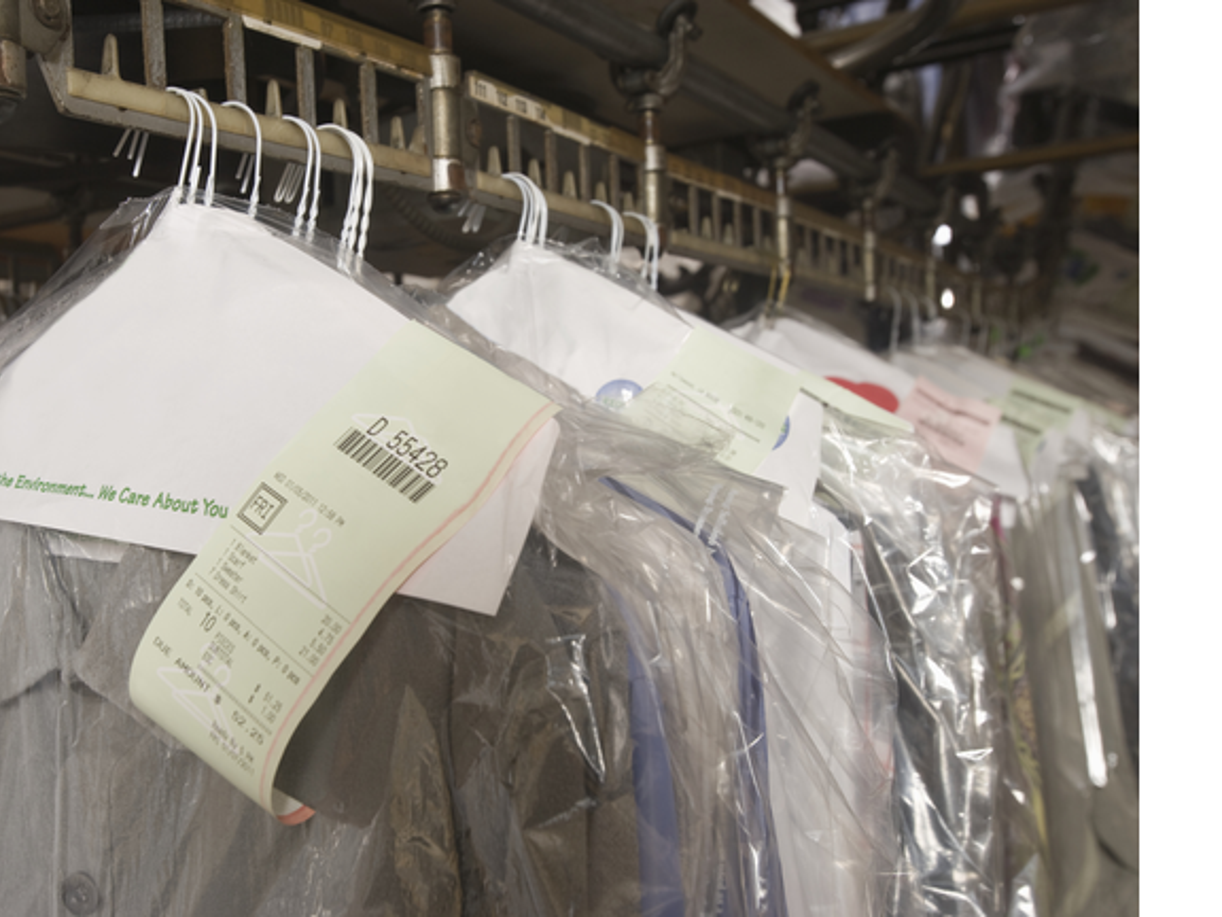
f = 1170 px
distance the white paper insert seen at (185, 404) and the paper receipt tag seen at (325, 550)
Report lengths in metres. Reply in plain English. A straight line from the white paper insert seen at (185, 404) to the paper receipt tag seen at (325, 550) would be 0.116 m long.
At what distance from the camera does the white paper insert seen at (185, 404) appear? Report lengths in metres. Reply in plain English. The camera sees the white paper insert seen at (185, 404) at a depth of 0.586 m.
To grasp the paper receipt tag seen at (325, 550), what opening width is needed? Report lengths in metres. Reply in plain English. A gripper closing on the paper receipt tag seen at (325, 550) needs an opening of about 0.079 m.
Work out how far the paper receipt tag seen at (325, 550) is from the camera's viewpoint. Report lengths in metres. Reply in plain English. The paper receipt tag seen at (325, 550) lies at roughly 0.532 m from the camera.
